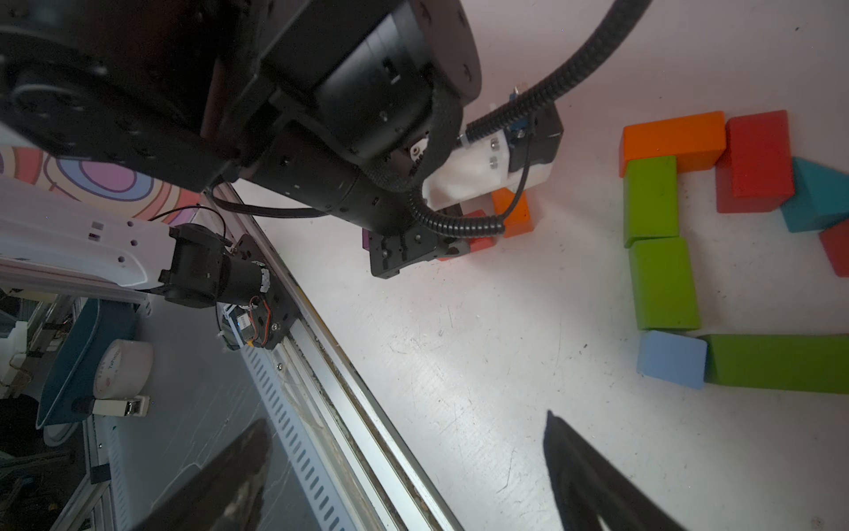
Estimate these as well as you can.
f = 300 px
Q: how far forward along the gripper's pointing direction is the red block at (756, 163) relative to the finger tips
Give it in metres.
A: 0.155 metres more.
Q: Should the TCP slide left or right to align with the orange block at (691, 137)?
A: From what I can see, right.
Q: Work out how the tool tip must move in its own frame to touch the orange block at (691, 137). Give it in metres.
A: Move the gripper 0.213 metres to the right, 0.068 metres up and 0.184 metres forward.
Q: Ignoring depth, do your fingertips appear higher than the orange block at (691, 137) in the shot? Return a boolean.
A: False.
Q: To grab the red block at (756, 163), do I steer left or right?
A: The answer is right.
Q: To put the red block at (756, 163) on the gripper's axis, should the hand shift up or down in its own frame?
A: To aim directly at the red block at (756, 163), the end effector must shift, in its own frame, up.
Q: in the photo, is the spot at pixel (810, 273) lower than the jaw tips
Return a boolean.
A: False.
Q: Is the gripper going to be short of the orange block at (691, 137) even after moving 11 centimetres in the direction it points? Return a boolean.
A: True
